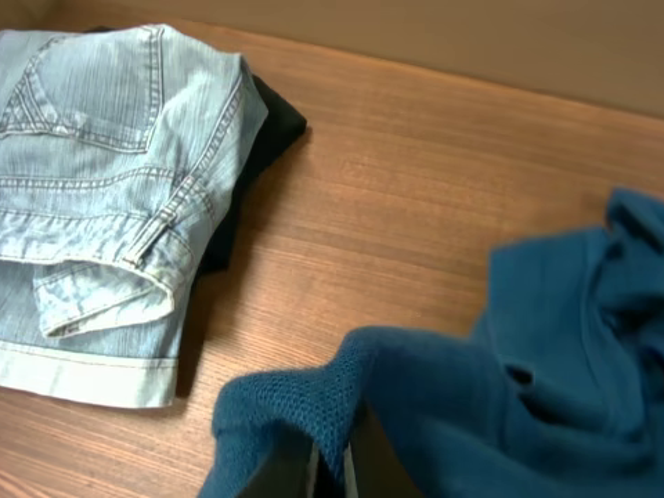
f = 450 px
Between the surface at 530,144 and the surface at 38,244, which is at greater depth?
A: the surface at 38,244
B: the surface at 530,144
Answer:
B
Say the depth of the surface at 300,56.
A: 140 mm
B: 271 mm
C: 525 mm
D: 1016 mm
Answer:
C
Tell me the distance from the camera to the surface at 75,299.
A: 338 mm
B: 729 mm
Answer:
A
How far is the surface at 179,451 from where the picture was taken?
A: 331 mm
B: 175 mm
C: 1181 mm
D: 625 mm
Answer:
A
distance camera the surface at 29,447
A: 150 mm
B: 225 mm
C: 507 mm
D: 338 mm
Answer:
D
